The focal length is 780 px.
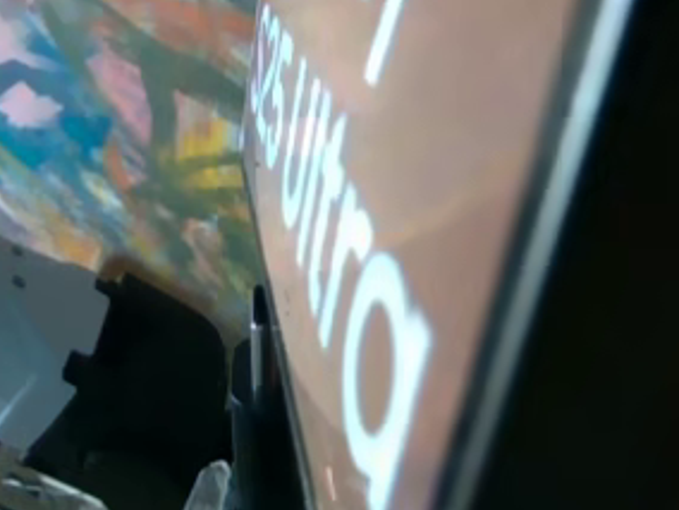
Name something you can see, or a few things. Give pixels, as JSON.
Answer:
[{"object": "phone", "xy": [448, 171]}]

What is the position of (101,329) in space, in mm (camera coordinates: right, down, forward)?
(-96, 30, 303)

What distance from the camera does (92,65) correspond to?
1.08 meters

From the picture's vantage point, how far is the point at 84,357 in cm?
29.5

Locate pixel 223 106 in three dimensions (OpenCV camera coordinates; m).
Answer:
(-0.164, -0.209, 1.077)

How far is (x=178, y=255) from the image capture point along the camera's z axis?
146.1cm

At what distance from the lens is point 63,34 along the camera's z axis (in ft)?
3.41

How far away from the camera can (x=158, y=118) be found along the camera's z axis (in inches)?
44.78

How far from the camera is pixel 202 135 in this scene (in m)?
1.15

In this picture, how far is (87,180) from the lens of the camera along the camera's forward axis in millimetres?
1344

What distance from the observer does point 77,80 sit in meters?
1.12
